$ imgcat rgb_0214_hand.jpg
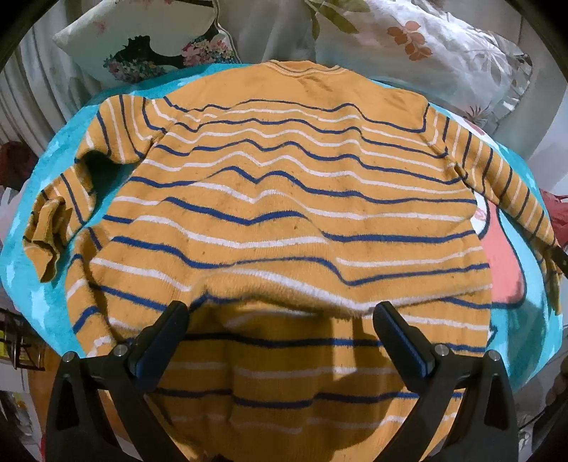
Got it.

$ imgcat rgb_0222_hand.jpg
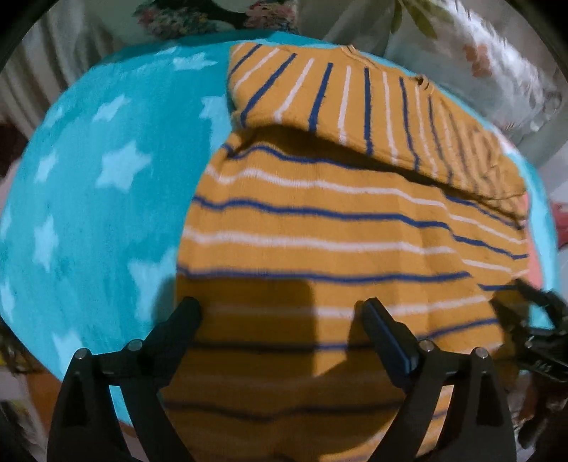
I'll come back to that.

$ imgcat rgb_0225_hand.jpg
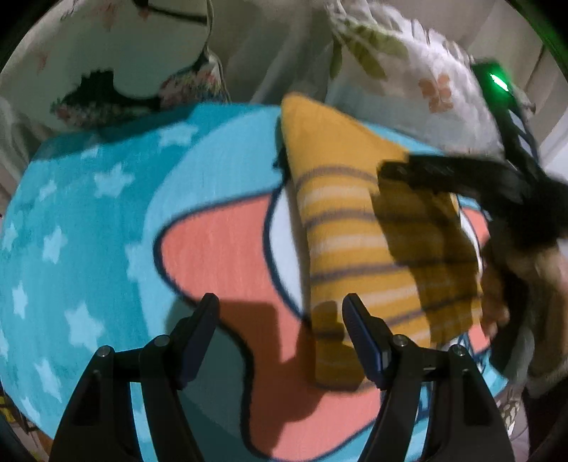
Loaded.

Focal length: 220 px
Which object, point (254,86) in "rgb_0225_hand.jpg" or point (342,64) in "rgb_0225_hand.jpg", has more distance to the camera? Of point (254,86) in "rgb_0225_hand.jpg" and point (342,64) in "rgb_0225_hand.jpg", the more remote from the camera is point (254,86) in "rgb_0225_hand.jpg".
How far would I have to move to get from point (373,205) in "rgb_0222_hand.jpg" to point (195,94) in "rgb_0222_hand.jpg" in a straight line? The segment joining point (373,205) in "rgb_0222_hand.jpg" and point (195,94) in "rgb_0222_hand.jpg" has a length of 21.3 cm.
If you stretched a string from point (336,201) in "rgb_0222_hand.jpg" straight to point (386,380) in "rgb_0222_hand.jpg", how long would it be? Going straight from point (336,201) in "rgb_0222_hand.jpg" to point (386,380) in "rgb_0222_hand.jpg" covers 11.8 cm.
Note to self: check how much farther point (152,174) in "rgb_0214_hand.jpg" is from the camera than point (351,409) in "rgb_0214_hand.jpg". Compared with point (351,409) in "rgb_0214_hand.jpg", point (152,174) in "rgb_0214_hand.jpg" is farther from the lens by 8.2 cm.
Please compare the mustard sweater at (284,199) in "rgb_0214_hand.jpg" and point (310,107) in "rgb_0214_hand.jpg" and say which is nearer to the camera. Looking at the mustard sweater at (284,199) in "rgb_0214_hand.jpg" and point (310,107) in "rgb_0214_hand.jpg", what sits nearer the lens is the mustard sweater at (284,199) in "rgb_0214_hand.jpg".
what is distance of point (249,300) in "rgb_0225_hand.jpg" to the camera The depth of point (249,300) in "rgb_0225_hand.jpg" is 18.2 cm.
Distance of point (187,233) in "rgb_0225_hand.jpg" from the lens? Point (187,233) in "rgb_0225_hand.jpg" is at a depth of 19.6 cm.
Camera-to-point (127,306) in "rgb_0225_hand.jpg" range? Seen from the camera, point (127,306) in "rgb_0225_hand.jpg" lies at a depth of 15.9 cm.
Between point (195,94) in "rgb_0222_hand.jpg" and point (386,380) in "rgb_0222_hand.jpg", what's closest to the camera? Between point (386,380) in "rgb_0222_hand.jpg" and point (195,94) in "rgb_0222_hand.jpg", the nearer to the camera turns out to be point (386,380) in "rgb_0222_hand.jpg".
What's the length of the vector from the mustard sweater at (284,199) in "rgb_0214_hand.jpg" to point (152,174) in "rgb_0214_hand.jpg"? The actual distance between the mustard sweater at (284,199) in "rgb_0214_hand.jpg" and point (152,174) in "rgb_0214_hand.jpg" is close to 13.9 cm.
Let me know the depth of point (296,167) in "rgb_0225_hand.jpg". Point (296,167) in "rgb_0225_hand.jpg" is at a depth of 19.4 cm.
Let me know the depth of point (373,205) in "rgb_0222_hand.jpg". Point (373,205) in "rgb_0222_hand.jpg" is at a depth of 13.8 cm.
